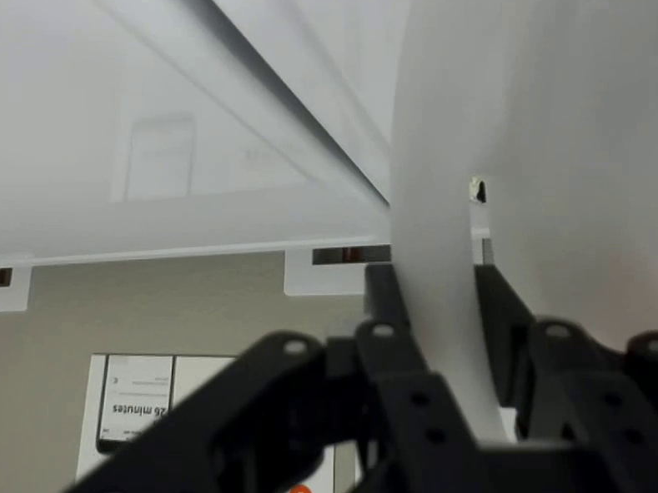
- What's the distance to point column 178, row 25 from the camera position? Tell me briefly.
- Looks like 27.9 cm.
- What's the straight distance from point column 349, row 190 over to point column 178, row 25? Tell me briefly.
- Around 25.5 cm.
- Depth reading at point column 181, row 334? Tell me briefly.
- It's roughly 92.3 cm from the lens.
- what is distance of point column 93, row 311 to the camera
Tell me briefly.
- 98.5 cm.
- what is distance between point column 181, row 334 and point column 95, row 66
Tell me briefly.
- Approximately 65.4 cm.
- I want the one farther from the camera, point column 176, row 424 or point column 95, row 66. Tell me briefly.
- Point column 95, row 66, by depth.
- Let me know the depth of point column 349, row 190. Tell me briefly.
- That's 51.2 cm.
